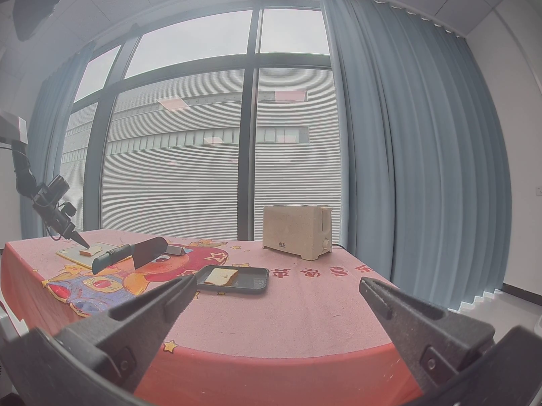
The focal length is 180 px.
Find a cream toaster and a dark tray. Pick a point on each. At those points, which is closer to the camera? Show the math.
Cream toaster: at (296, 231), depth ~ 53.4 cm
Dark tray: at (253, 280), depth ~ 35.8 cm
Compare the depths: 35.8 < 53.4
Closer to the camera: dark tray
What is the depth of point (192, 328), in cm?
18.9
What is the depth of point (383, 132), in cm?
83.0
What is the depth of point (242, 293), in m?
0.298
